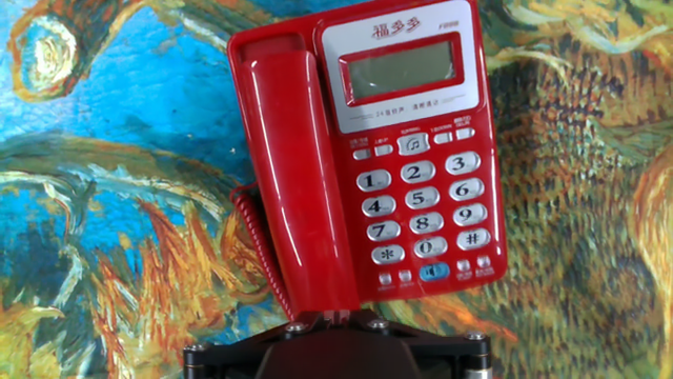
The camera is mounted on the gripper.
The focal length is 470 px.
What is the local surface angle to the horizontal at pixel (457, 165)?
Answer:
11°
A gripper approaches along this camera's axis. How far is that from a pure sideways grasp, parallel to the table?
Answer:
85°
